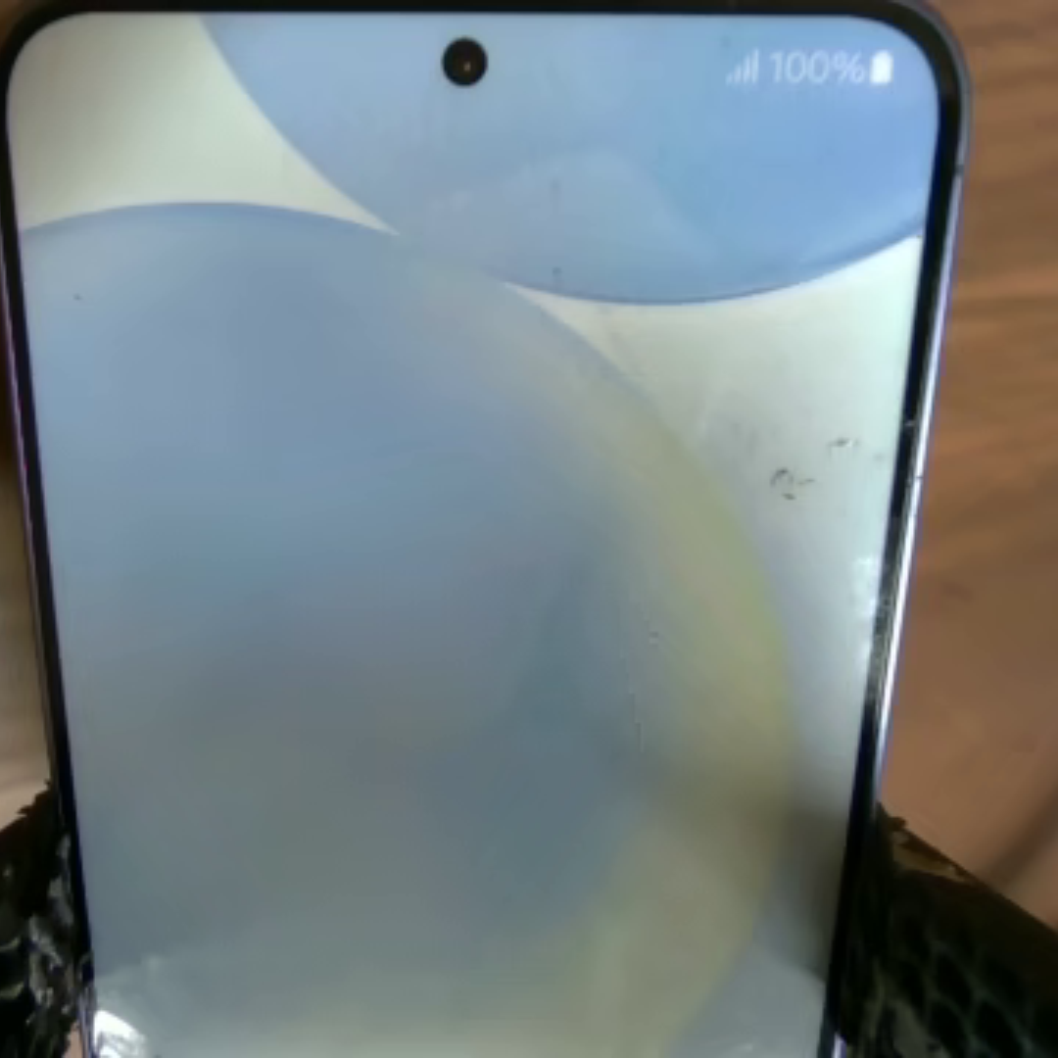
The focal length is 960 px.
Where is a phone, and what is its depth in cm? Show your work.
Position in the image: (480, 268)
Edge pixels: (29, 531), (911, 528)
Size in the image = sqrt((911 - 29)**2 + (531 - 528)**2) = 882 px
Real size ~ 7.7 cm
Depth = focal length * real size / size in the image = 960 * 7.7 / 882 = 8.4 cm
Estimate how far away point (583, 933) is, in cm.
9.4
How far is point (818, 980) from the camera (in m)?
0.092
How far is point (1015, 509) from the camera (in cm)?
23.7
